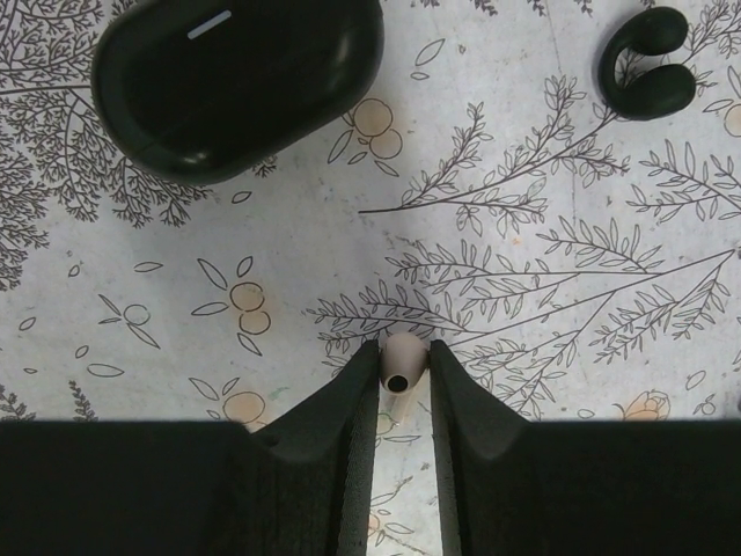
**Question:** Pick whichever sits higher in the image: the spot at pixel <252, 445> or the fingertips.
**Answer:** The fingertips.

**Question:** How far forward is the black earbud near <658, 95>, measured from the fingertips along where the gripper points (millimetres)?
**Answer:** 37 mm.

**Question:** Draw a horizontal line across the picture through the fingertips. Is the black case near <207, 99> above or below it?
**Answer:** Above.

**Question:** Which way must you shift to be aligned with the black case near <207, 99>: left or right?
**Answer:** Left.

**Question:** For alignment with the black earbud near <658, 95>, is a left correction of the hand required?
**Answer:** No.

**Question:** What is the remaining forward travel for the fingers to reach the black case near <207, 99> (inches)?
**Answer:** 0.6 in.

